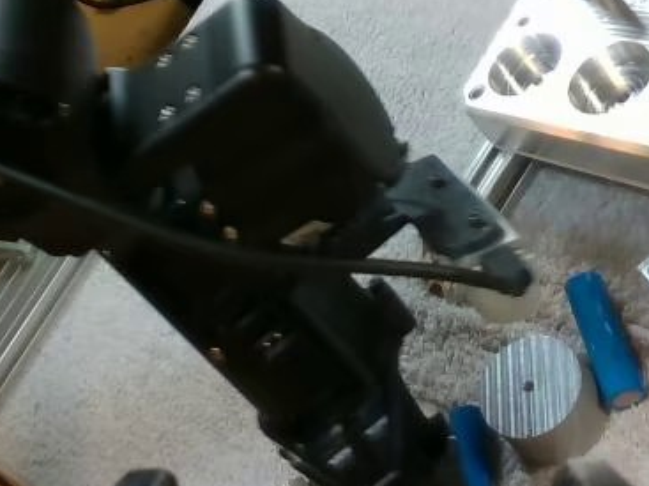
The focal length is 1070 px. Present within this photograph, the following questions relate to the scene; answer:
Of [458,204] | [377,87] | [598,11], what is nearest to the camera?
[458,204]

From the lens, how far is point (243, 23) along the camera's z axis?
1.069 ft

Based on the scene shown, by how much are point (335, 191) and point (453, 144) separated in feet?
0.943

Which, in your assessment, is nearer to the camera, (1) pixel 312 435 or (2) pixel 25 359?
(1) pixel 312 435

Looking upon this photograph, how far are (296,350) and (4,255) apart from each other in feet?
1.616

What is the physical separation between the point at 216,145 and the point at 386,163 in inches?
2.34

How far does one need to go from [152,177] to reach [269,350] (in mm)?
80

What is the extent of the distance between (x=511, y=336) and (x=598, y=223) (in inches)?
2.78

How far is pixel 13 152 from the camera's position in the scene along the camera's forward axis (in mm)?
330

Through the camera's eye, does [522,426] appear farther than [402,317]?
Yes

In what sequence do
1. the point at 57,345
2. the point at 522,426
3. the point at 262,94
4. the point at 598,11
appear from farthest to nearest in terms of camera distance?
1. the point at 57,345
2. the point at 598,11
3. the point at 522,426
4. the point at 262,94

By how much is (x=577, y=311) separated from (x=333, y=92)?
0.210 meters

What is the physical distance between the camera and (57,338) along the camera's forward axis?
763 millimetres

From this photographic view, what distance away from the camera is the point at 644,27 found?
50.1 centimetres

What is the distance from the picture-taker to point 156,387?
67.1 centimetres

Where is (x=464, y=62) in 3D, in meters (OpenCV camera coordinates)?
(0.085, -0.110, 0.655)

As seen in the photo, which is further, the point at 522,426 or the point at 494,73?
the point at 494,73

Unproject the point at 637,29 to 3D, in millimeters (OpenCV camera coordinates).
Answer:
(145, -100, 504)

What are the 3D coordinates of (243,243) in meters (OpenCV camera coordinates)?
(-0.027, 0.000, 0.360)

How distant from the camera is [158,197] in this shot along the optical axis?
35.0cm

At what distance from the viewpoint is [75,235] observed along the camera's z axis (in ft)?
1.187

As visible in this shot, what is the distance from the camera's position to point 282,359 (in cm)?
38.5

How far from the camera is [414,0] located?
0.718 m
